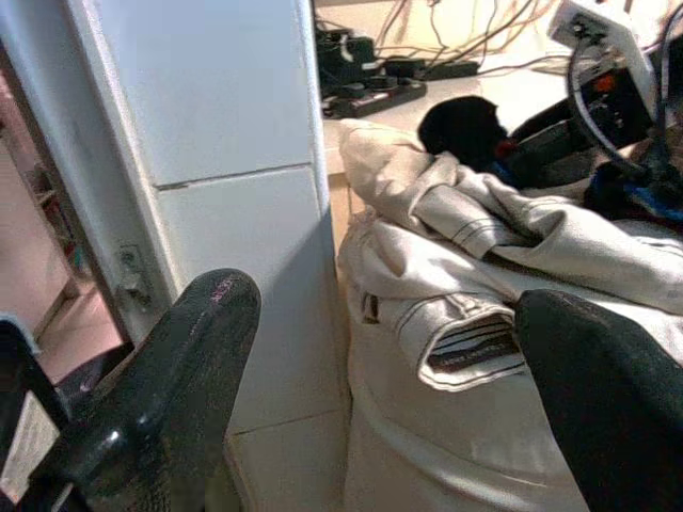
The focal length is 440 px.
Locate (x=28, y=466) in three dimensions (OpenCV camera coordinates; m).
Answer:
(-0.176, 0.115, 0.240)

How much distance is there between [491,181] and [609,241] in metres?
0.08

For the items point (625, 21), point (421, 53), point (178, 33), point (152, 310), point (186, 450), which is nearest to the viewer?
point (186, 450)

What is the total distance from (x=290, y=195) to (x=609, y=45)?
237mm

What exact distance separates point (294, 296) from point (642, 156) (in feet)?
0.94

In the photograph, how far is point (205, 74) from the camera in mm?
301

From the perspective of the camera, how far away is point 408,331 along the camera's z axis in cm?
25.1

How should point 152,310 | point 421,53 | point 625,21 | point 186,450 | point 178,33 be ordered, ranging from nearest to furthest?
point 186,450 → point 625,21 → point 178,33 → point 152,310 → point 421,53

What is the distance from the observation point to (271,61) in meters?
0.31

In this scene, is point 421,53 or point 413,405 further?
point 421,53

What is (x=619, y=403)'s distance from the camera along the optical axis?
6.8cm

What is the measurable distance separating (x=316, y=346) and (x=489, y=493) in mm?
207

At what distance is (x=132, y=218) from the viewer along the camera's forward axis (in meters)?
0.33

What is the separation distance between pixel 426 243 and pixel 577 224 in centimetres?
8.4

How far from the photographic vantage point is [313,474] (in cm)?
54.5

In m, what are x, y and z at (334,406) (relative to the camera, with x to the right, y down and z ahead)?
(-0.013, 0.168, 0.489)

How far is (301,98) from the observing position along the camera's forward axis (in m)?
0.33

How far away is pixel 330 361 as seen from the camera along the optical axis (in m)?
0.45

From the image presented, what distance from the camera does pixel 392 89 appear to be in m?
0.81

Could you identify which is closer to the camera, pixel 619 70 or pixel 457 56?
pixel 619 70

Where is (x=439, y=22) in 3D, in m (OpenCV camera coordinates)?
(0.217, -0.549, 1.008)

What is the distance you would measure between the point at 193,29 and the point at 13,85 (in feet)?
0.38

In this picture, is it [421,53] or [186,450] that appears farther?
[421,53]
